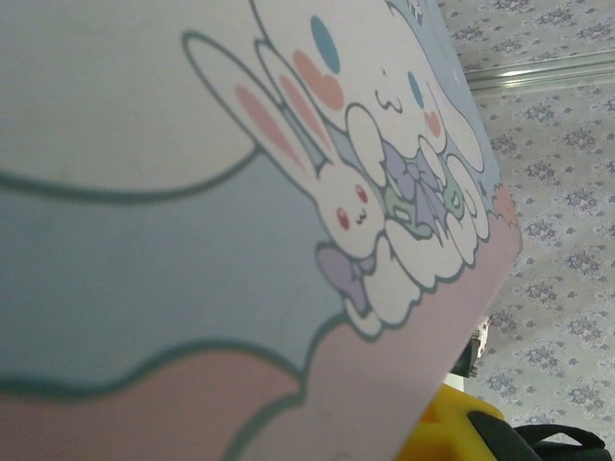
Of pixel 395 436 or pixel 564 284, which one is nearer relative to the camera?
pixel 395 436

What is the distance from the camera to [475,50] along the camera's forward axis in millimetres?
697

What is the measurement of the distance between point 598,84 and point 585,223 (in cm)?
26.4

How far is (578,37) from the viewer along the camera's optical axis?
644mm

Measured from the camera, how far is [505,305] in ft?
2.320

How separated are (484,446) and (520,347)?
29.54 inches

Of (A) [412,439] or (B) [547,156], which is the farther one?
(B) [547,156]

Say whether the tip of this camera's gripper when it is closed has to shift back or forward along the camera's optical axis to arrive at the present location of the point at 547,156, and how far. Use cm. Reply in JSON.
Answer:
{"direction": "forward", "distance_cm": 62.4}

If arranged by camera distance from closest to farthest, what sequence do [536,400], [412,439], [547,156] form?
[412,439], [536,400], [547,156]

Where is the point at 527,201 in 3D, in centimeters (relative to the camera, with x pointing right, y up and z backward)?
(41.3, 5.7, -72.0)

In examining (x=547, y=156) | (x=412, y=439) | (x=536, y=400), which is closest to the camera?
(x=412, y=439)

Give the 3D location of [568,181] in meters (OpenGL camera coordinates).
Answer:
(0.478, 0.092, -0.697)

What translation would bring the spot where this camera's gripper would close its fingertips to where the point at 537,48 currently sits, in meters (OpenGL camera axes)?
(0.408, 0.367, -0.584)

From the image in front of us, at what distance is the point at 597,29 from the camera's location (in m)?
0.622

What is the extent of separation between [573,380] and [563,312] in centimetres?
11.6

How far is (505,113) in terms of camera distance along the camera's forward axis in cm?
75.8

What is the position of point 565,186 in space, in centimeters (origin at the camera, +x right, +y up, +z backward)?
(47.3, 8.3, -69.7)

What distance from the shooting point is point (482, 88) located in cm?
77.0

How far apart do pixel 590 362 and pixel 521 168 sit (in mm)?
368

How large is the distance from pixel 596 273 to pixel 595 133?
25.9 centimetres

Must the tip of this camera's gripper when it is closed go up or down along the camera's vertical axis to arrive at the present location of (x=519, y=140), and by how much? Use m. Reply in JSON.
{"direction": "up", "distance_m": 0.214}

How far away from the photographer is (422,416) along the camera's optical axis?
0.061 metres

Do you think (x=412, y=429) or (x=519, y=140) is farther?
(x=519, y=140)

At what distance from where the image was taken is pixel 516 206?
72.7 cm

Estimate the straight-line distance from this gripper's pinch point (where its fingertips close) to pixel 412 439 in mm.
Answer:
38

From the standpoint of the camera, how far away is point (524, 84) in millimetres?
740

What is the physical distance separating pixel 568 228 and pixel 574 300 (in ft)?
0.428
